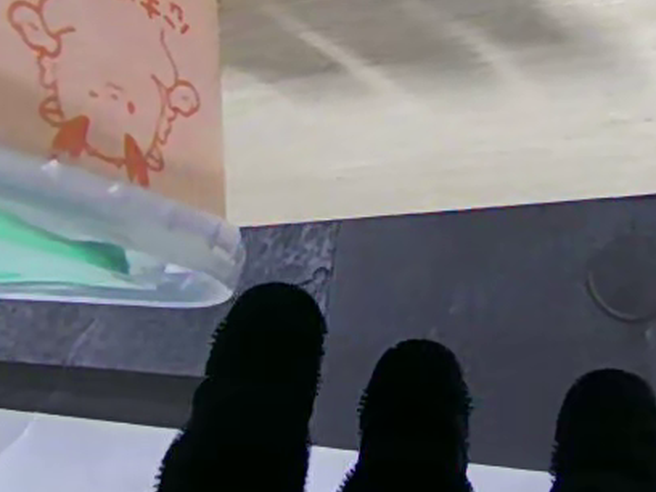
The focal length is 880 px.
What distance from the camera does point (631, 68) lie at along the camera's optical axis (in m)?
0.212

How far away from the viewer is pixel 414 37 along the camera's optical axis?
195 mm

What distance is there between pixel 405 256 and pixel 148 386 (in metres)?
0.152

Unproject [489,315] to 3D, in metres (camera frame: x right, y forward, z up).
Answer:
(0.067, 0.372, -0.028)

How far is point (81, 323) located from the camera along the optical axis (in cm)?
47.7

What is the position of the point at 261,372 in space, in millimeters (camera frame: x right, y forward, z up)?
(-9, 120, -16)

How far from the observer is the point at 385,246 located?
0.397 metres

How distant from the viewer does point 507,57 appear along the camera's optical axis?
0.206 metres

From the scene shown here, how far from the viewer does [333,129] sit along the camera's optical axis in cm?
26.1

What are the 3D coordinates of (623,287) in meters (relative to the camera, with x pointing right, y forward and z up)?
(0.115, 0.352, -0.015)

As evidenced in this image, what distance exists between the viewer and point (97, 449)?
1.500 ft

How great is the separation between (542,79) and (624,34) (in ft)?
0.099

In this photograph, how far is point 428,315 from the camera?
1.256 ft

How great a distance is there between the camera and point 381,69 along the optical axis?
0.699 feet
